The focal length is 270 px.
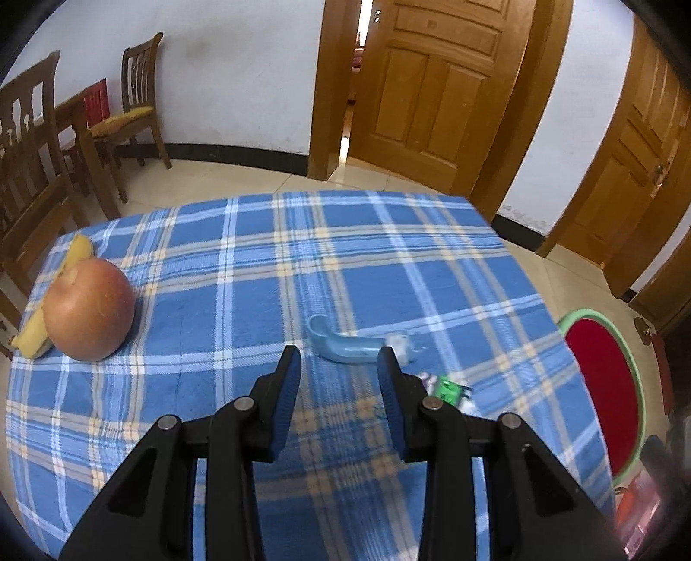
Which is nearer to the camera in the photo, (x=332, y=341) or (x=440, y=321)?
(x=332, y=341)

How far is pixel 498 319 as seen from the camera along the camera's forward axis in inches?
7.93

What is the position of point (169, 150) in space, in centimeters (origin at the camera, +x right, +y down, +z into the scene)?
(-116.7, -91.3, 134.0)

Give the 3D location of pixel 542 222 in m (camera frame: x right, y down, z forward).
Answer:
(1.047, -0.332, 1.078)

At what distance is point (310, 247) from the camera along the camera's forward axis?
223mm

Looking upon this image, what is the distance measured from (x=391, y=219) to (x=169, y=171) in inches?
66.19

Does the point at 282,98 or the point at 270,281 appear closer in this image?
the point at 270,281

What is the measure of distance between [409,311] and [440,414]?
125 millimetres

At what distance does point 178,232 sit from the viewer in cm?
21.4

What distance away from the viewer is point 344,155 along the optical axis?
152.2 centimetres

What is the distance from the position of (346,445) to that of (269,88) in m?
1.377

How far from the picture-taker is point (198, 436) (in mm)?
66

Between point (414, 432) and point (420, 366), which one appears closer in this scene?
point (414, 432)

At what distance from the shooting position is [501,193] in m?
1.052

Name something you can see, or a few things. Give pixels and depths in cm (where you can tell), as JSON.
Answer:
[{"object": "blue plaid tablecloth", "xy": [258, 281], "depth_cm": 19.4}, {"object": "banana", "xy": [79, 250]}, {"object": "apple", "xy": [88, 309]}]

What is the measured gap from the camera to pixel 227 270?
0.641 ft

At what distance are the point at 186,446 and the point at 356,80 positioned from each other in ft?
5.541

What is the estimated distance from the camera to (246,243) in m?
0.215
